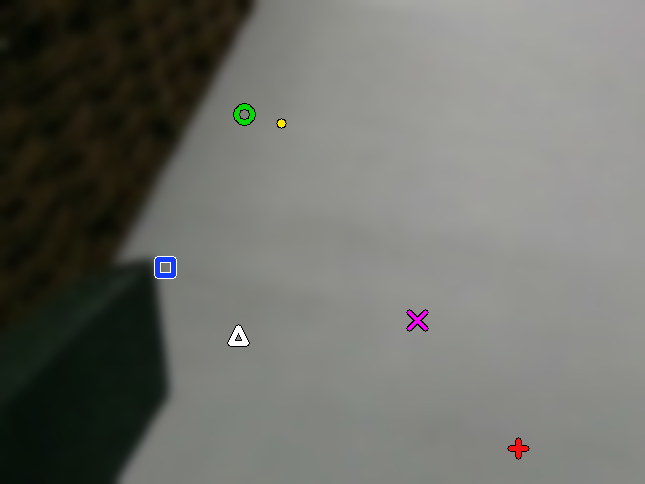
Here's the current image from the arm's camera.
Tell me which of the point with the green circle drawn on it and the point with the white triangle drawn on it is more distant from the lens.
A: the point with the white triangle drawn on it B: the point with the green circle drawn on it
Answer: B
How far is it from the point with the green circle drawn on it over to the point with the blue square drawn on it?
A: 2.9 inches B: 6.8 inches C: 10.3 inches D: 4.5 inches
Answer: A
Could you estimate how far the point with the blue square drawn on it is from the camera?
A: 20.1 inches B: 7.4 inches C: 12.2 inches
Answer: B
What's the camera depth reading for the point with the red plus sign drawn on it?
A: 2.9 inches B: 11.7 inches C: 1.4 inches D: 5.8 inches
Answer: D
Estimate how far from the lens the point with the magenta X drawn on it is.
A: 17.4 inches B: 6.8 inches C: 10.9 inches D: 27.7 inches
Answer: B
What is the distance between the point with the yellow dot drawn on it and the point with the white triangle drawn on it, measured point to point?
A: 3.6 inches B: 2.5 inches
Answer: A
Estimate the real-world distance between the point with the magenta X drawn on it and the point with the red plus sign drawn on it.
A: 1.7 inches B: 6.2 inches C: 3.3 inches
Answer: A
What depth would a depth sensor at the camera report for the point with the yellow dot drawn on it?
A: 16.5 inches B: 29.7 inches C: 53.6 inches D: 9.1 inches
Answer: D
